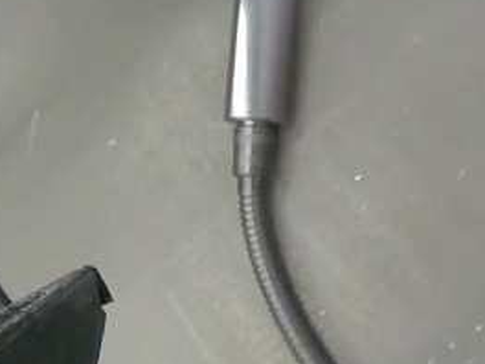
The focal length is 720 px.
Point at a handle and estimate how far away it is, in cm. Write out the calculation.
Location: (263, 28)
Edge pixels: (239, 0), (294, 5)
Apparent size = √((294 - 239)² + (5 - 0)²) = 55 px
Physical size ≈ 3.0 cm
Depth = focal length · physical size / apparent size = 720 · 3.0 / 55 = 39.3 cm
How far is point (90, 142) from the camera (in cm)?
41.1
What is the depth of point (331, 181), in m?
0.386
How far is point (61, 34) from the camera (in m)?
0.423
